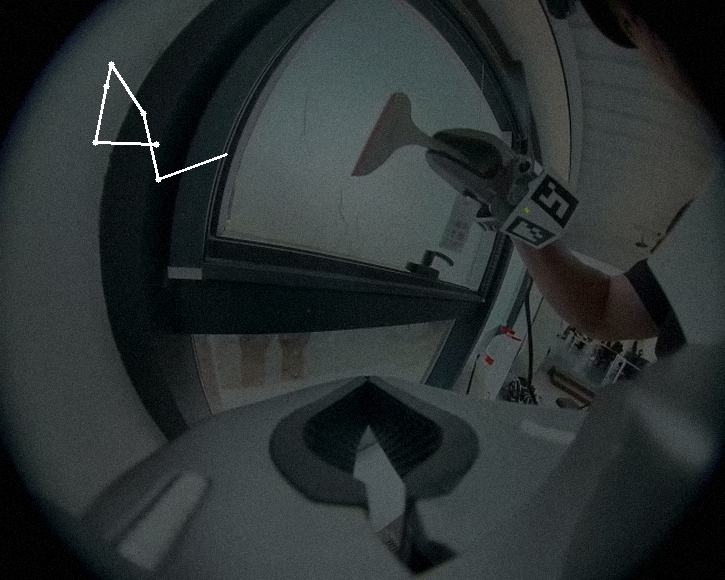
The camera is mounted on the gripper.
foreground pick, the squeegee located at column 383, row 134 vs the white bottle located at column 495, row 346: the squeegee
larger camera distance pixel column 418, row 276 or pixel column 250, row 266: pixel column 418, row 276
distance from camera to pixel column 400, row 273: 0.303 m
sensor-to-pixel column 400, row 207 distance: 0.319 m
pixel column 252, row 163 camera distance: 0.166 m
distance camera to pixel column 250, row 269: 0.149 m
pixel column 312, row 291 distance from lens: 0.207 m
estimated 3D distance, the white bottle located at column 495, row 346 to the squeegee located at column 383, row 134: 1.662 m
